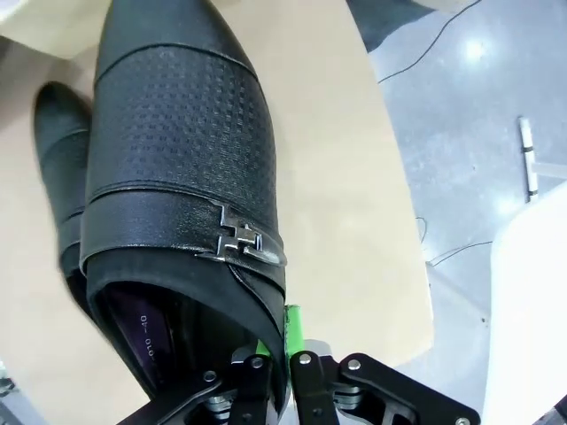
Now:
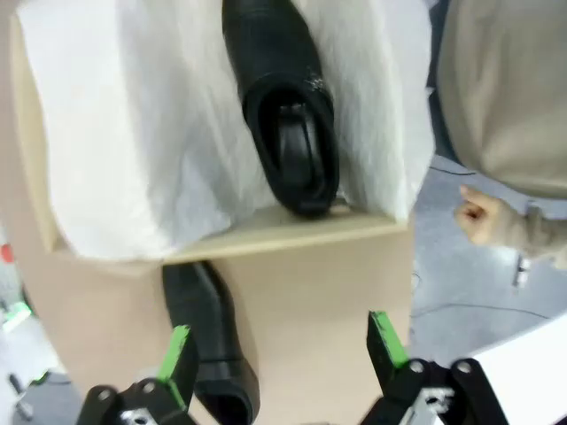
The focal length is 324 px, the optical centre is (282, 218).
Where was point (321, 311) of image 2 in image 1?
hidden
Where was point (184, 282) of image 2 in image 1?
[53, 117]
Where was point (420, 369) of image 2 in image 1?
on the gripper
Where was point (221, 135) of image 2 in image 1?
out of view
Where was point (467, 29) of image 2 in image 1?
out of view
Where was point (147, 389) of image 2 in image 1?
on the gripper
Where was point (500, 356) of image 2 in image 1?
[548, 213]
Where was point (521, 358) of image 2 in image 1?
out of view
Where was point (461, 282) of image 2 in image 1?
[470, 218]
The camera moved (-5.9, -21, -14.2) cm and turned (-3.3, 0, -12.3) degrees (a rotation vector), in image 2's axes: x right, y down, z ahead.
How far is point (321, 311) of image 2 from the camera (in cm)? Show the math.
In image 1: hidden, so can't triangulate
Estimated depth ≈ 41.5 cm
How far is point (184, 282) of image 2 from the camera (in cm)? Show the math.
In image 1: (53, 117)
Lens distortion: too large to triangulate
Estimated depth ≈ 35.4 cm
